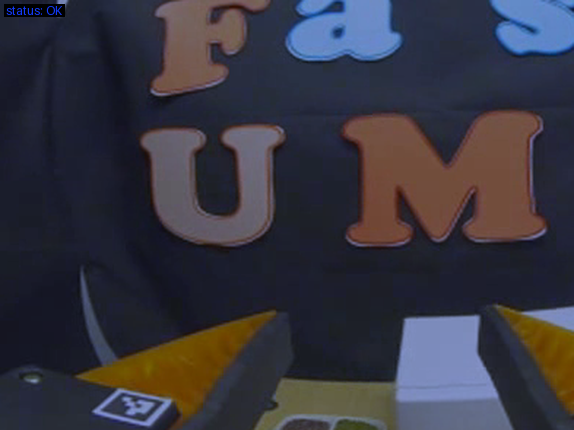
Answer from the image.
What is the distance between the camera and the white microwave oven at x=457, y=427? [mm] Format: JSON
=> {"answer_mm": 405}
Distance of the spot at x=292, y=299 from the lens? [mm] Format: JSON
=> {"answer_mm": 916}
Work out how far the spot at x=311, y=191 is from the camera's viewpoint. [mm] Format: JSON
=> {"answer_mm": 878}
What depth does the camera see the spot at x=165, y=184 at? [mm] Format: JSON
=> {"answer_mm": 955}
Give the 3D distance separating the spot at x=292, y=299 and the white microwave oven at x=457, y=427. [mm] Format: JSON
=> {"answer_mm": 536}
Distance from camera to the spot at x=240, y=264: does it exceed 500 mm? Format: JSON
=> {"answer": true}
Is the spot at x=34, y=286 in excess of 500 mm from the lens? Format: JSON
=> {"answer": true}
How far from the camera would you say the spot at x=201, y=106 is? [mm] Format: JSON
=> {"answer_mm": 947}
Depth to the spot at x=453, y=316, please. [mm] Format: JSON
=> {"answer_mm": 836}
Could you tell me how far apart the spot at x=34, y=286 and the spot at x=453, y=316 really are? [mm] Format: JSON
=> {"answer_mm": 863}
